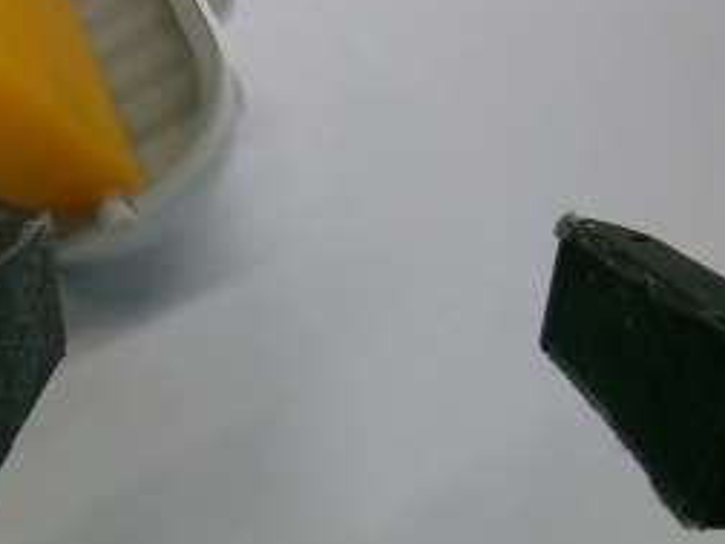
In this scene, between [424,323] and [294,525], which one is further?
[424,323]

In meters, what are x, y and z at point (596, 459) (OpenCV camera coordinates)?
(0.071, 0.058, 0.207)

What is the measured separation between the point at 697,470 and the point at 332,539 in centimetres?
11.6

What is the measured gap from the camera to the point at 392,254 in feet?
0.73

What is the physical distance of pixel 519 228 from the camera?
9.60 inches

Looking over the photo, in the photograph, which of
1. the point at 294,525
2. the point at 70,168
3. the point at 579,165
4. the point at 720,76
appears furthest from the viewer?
the point at 720,76

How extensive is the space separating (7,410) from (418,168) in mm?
190

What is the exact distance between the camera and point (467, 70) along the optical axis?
0.28 metres

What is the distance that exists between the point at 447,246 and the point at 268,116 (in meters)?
0.08

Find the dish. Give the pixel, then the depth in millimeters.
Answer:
(211, 93), 177 millimeters

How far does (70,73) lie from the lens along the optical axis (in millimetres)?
151

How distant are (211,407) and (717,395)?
0.444 feet

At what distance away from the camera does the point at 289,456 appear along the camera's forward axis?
7.07 inches

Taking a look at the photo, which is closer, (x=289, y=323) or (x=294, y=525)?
(x=294, y=525)

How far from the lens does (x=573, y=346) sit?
3.93 inches

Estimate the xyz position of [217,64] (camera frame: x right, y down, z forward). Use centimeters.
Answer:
(-4.3, -6.1, 17.9)

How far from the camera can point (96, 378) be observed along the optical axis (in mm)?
174

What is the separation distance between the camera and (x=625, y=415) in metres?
0.09
